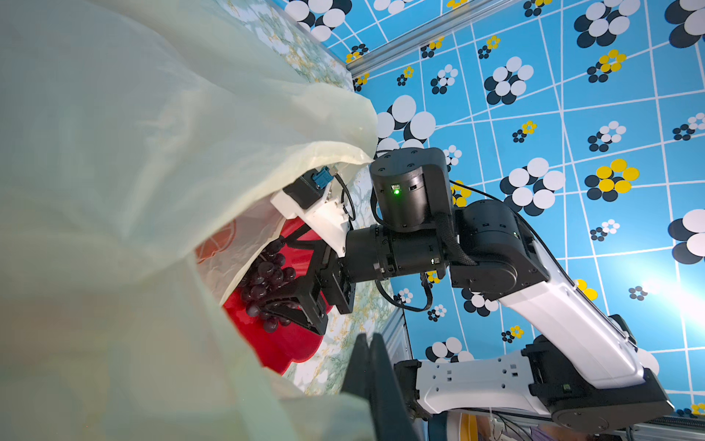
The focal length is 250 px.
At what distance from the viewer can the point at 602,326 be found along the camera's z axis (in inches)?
9.63

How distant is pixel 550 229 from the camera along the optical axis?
2.091ft

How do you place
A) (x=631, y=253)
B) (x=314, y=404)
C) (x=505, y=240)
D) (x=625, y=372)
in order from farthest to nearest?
(x=631, y=253) > (x=625, y=372) > (x=505, y=240) > (x=314, y=404)

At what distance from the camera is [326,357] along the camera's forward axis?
44.7 centimetres

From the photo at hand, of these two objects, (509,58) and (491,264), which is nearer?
(491,264)

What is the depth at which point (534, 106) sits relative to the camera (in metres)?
0.628

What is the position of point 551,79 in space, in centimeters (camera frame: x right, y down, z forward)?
(45.1, -28.7, 60.8)

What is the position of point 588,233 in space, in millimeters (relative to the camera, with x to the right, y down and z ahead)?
(538, 68, 606)

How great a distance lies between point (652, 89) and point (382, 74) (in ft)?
2.098

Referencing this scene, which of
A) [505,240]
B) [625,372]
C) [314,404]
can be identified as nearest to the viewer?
[314,404]

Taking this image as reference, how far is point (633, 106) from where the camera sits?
0.552m

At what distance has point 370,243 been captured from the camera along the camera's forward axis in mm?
258

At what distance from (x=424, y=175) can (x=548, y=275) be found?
14.5 cm

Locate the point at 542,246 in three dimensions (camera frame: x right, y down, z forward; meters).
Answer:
(0.180, 0.040, 0.255)

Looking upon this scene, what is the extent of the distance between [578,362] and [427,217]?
23.0 centimetres

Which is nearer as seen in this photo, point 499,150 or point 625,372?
point 625,372

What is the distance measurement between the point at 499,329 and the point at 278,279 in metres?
0.661

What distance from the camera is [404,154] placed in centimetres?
23.4

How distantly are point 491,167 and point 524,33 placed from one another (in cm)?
31.5

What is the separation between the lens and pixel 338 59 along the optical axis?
0.710m

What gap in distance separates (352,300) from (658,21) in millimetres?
829

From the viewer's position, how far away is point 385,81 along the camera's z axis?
77.3 cm

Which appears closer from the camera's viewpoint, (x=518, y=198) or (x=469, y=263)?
(x=469, y=263)
